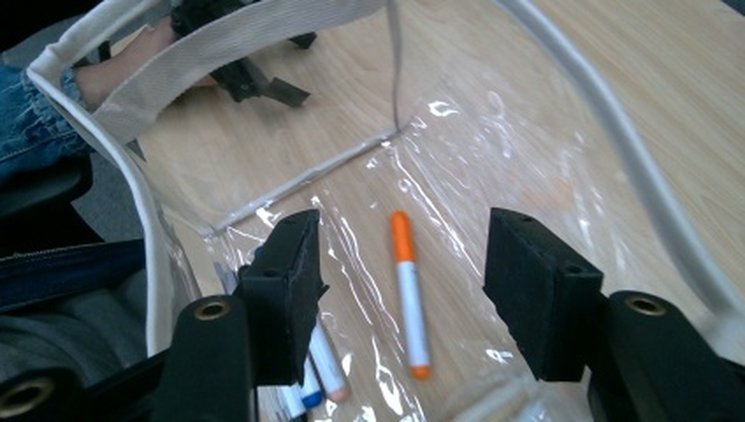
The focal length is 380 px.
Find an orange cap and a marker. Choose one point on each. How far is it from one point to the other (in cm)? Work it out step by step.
Orange cap: pixel (399, 218), depth ≈ 32.7 cm
Marker: pixel (417, 352), depth ≈ 28.4 cm
Gap in the image plane ≈ 9.9 cm
Depth gap = 32.7 − 28.4 = 4.3 cm
Total distance = √(gap in the image plane² + depth gap²) = √(9.9² + 4.3²) = 10.8 cm
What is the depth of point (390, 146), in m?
0.369
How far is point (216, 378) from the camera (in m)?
0.052
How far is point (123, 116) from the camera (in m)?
0.199
